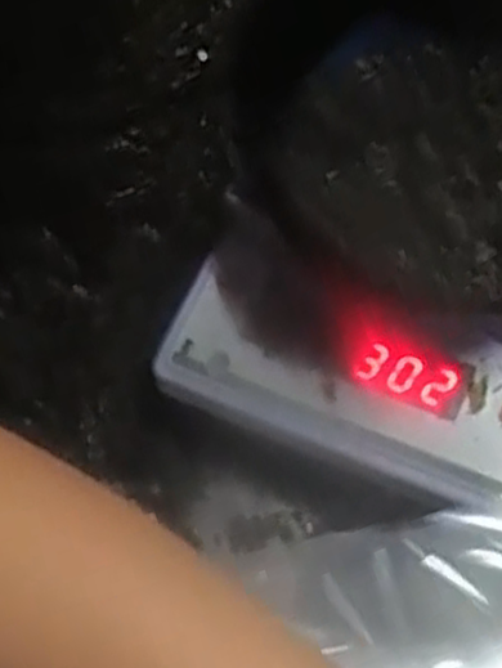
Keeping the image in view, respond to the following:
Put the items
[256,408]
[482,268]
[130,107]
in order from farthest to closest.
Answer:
[130,107] > [256,408] > [482,268]

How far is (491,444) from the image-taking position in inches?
20.67

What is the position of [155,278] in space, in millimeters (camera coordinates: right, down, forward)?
(-65, -37, 668)

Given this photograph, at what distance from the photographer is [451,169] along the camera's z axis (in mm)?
539

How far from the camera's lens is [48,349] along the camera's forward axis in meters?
0.612

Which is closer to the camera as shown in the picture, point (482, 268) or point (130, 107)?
point (482, 268)

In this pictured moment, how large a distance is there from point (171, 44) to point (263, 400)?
22.5 centimetres

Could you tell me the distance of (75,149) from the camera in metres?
0.652

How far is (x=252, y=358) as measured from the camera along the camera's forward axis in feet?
1.879

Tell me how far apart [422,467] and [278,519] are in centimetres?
9.1

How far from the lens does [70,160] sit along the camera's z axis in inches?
25.73

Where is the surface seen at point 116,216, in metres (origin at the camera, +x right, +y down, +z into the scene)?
(-0.092, -0.080, 0.674)

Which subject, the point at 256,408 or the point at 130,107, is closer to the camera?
the point at 256,408

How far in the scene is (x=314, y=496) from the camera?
55.8cm

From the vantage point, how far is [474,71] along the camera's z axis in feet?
1.941

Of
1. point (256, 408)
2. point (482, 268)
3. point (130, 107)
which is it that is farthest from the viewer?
point (130, 107)

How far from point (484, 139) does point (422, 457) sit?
18.1 cm

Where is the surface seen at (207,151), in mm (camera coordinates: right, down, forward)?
(-30, -127, 696)

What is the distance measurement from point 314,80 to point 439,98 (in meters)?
0.095

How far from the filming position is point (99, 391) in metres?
0.594

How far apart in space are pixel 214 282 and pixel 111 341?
0.262ft

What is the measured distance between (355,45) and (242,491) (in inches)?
11.58

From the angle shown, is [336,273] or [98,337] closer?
[336,273]
